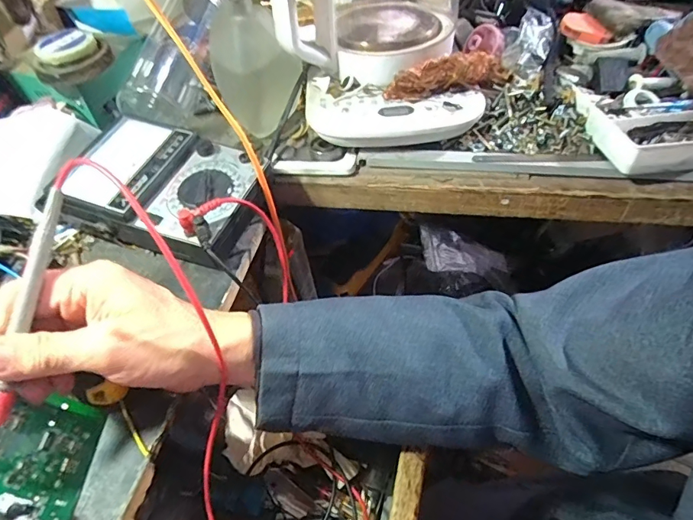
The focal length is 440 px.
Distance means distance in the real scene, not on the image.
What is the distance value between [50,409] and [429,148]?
1.170 feet

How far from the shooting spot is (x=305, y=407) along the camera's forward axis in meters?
0.294

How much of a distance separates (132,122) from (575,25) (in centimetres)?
43.4

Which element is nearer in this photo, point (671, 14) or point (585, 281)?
point (585, 281)

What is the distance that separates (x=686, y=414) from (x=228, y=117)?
354 millimetres

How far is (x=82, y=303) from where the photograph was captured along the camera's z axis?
0.812ft

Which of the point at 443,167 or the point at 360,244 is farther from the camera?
the point at 360,244

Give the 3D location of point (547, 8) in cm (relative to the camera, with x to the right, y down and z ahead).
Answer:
(20.0, -25.0, 44.6)

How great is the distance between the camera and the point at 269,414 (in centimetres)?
29.0

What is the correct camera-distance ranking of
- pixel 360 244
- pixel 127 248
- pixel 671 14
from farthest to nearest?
pixel 360 244
pixel 671 14
pixel 127 248

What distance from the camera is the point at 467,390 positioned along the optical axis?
307 mm

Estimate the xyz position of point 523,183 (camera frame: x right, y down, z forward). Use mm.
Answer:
(155, -67, 391)

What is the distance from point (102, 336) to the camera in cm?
23.3

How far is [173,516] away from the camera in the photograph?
1.300ft

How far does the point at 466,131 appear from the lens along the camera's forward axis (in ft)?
1.354

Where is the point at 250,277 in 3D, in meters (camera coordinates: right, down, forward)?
(-0.102, 0.018, 0.470)

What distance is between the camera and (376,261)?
753 mm

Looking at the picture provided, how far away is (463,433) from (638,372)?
4.69 inches

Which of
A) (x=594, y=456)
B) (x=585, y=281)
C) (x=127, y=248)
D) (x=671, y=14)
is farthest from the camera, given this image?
(x=671, y=14)

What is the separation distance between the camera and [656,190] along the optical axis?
37.0 centimetres

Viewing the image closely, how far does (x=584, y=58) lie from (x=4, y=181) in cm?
57.9

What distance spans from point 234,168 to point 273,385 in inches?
7.81
